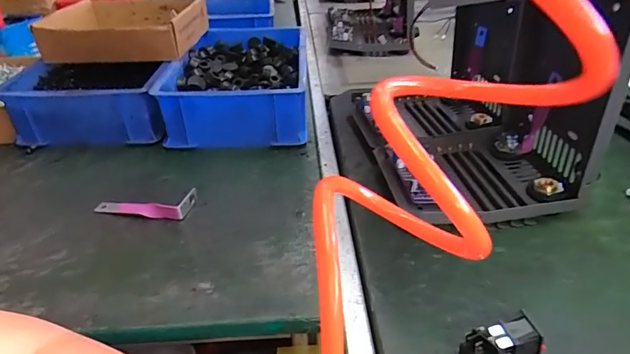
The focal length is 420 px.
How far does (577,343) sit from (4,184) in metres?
0.615

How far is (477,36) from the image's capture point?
1.881 ft

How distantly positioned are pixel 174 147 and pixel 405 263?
34.7 centimetres

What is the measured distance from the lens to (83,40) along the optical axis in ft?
1.957

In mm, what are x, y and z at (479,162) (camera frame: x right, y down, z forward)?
(209, -18, 529)

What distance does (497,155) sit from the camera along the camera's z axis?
1.658 ft

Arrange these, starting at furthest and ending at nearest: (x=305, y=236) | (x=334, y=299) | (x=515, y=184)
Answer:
(x=515, y=184) → (x=305, y=236) → (x=334, y=299)

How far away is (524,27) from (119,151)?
0.525 metres

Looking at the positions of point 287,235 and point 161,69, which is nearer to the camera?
point 287,235

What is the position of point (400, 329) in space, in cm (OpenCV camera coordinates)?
(6.8, 12.1, 33.1)

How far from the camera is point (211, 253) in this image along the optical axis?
40.6 centimetres

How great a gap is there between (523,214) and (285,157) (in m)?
0.289

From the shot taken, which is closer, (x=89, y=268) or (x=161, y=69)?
(x=89, y=268)

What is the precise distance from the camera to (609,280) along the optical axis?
14.42 inches

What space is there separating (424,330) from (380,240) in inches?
3.95

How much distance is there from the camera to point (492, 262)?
1.270 feet

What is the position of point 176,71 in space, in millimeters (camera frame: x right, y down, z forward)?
(-195, -149, 587)

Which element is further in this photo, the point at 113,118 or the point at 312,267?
the point at 113,118

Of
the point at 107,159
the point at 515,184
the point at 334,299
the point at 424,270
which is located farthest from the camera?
the point at 107,159

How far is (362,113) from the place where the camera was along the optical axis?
0.597m

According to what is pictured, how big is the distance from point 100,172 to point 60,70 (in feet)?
0.683

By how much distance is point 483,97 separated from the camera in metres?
0.184

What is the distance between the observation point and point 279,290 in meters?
0.366
